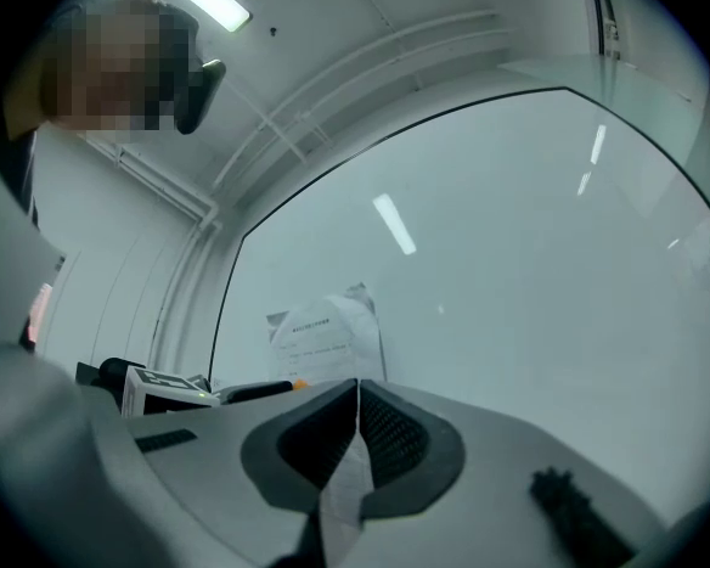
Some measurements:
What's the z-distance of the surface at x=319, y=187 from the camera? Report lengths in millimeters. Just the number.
456
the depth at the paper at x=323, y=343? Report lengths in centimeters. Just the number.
24.5
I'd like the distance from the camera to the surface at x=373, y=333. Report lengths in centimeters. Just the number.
21.1
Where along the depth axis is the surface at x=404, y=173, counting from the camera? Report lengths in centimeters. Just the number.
29.7
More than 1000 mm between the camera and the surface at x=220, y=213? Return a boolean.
True
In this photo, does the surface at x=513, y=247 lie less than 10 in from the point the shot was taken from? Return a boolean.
True
